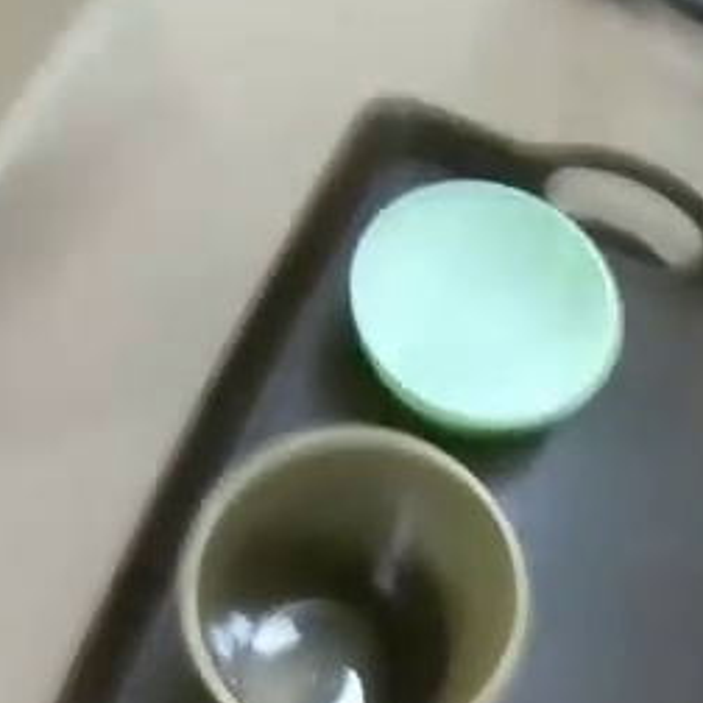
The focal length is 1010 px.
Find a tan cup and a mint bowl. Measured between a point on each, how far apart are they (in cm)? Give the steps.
Tan cup: pixel (361, 617), depth ≈ 40.9 cm
Mint bowl: pixel (486, 305), depth ≈ 42.3 cm
Gap across the image ≈ 14.0 cm
Depth gap = 42.3 - 40.9 = 1.4 cm
Straight-line distance = √(gap across the image² + depth gap²) = √(14.0² + 1.4²) = 14.1 cm
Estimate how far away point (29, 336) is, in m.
0.424
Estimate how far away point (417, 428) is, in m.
0.441
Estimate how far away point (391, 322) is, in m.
0.404
